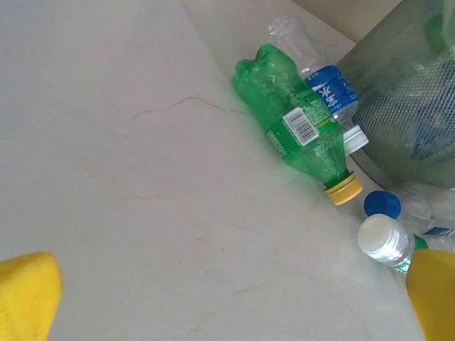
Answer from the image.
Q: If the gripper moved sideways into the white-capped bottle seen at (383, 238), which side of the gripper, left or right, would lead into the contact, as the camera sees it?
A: right
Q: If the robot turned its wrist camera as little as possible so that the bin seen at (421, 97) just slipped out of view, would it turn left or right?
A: left
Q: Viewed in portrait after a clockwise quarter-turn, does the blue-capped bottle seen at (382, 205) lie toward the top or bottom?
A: bottom
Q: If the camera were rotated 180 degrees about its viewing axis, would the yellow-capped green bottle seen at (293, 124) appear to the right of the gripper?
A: no
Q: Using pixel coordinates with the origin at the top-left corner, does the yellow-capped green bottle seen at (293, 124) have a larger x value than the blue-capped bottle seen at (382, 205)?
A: no
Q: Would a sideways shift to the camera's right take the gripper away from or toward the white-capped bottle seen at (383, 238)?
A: toward
